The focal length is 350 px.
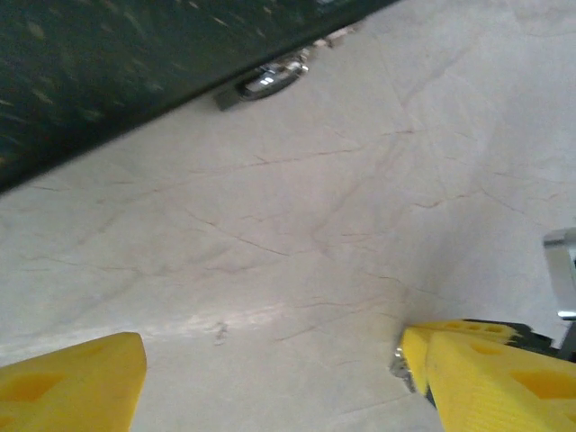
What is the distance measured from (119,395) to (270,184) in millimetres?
118

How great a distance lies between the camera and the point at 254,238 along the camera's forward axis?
0.180 meters

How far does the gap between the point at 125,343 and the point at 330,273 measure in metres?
0.139

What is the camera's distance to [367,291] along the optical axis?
0.222m

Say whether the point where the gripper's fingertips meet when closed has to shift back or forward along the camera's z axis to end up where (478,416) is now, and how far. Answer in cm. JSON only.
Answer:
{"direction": "back", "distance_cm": 2.2}

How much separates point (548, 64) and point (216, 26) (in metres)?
0.291

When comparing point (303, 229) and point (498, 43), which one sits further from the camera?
point (498, 43)

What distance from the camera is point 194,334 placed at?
6.92 inches

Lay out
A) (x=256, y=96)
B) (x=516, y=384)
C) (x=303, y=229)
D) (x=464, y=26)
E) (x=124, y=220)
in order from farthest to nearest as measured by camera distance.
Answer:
(x=464, y=26)
(x=303, y=229)
(x=124, y=220)
(x=256, y=96)
(x=516, y=384)

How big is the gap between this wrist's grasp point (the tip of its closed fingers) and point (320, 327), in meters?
0.123

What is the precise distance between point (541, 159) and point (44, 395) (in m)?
0.338

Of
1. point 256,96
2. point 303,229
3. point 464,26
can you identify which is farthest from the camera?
point 464,26

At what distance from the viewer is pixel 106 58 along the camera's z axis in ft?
0.214

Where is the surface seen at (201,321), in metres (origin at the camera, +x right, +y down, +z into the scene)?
(-0.041, 0.052, 0.176)

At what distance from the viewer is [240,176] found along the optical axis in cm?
17.1

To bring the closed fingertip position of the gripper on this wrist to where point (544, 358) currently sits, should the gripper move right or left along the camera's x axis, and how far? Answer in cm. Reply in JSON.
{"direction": "right", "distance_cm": 5.4}

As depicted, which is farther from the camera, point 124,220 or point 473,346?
point 124,220

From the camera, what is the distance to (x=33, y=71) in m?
0.061

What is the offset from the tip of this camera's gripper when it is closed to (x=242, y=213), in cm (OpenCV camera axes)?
(-2.1, -3.7, 8.2)

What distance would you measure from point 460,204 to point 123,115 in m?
0.235

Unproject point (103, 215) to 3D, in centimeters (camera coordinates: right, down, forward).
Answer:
(-7.5, -0.1, 14.7)

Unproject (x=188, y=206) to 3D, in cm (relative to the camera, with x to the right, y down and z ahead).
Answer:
(-4.3, -0.5, 16.2)

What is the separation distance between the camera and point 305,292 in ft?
0.658

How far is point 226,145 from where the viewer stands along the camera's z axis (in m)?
0.165

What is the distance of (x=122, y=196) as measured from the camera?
14.9cm

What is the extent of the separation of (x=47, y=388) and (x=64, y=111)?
5.5cm

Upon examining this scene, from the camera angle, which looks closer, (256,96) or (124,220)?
(256,96)
